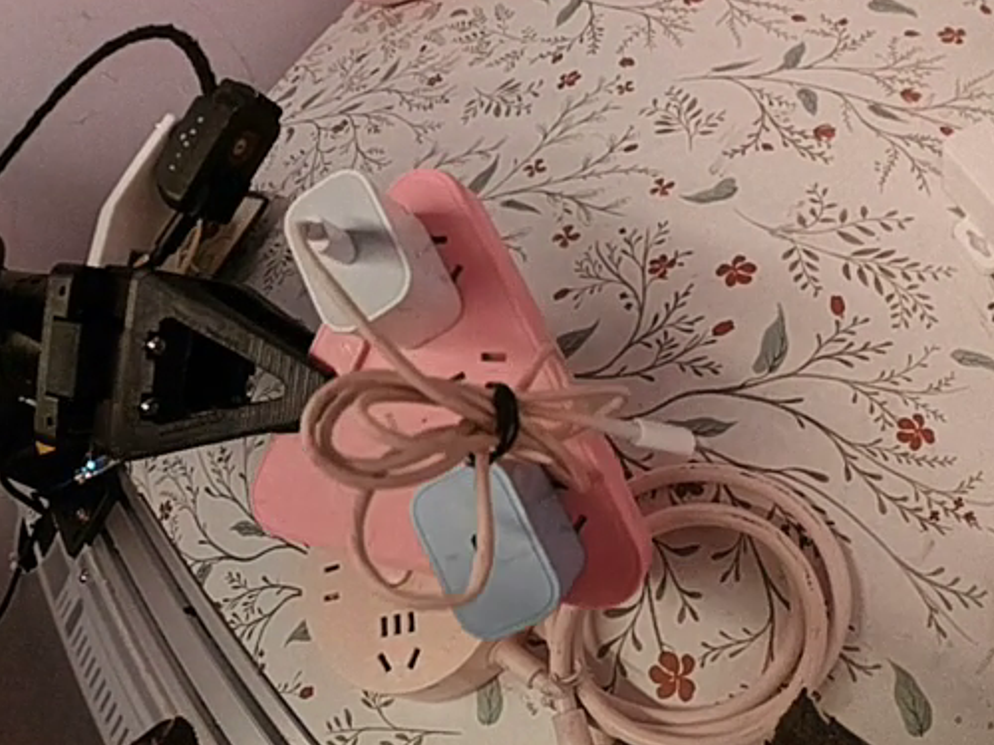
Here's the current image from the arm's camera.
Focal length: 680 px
If I nudge the white square adapter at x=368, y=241 closer to the light blue plug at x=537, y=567, which way does it travel in the photo, right or left?

Right

Numbering the items starting from the image's left edge, which gets number 1, the white square adapter or the light blue plug?

The white square adapter

